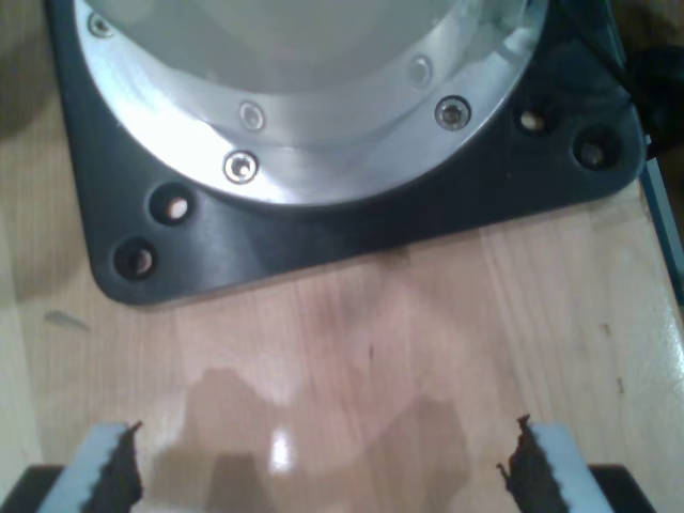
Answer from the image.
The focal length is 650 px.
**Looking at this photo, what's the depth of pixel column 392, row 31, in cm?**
Estimated at 12.2 cm.

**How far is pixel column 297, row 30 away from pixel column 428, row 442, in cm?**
10.8 cm

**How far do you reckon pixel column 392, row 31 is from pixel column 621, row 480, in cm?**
They're about 9.1 cm apart.

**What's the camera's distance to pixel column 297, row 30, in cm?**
Approximately 10.9 cm.

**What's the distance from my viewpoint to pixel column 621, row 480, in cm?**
I'd say 11.6 cm.

